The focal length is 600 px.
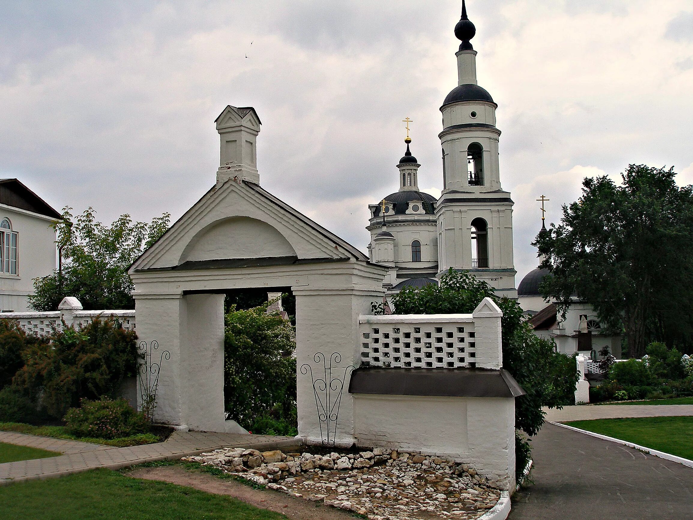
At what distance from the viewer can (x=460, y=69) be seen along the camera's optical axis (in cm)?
4356

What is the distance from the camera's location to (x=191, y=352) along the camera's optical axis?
10352 millimetres

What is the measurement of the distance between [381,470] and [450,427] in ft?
3.55

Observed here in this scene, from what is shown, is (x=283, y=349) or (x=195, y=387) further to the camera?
(x=283, y=349)

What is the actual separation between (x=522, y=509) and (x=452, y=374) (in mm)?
1862

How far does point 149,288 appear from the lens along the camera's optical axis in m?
10.2

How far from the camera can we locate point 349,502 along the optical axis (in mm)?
6512

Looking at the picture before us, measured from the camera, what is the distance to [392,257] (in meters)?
64.2

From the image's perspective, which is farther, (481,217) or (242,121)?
(481,217)

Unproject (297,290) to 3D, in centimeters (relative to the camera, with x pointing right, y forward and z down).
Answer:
(-75, 920, 47)

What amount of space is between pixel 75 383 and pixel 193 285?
2.47 m

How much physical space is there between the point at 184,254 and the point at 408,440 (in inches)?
190

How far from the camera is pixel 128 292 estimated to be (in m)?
15.9

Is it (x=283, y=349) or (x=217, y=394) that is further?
(x=283, y=349)

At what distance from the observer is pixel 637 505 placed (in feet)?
25.5

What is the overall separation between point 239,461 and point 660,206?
1144 inches

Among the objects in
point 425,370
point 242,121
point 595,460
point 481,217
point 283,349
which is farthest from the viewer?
point 481,217

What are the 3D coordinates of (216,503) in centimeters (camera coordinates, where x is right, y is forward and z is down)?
(-132, 607, 248)

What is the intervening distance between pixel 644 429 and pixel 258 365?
9904 mm

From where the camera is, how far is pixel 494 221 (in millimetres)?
42719

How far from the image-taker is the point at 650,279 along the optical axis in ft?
103

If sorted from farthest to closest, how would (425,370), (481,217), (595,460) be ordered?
(481,217) → (595,460) → (425,370)

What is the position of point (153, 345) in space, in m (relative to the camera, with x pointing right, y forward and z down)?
(-3.30, 10.20, 1.45)
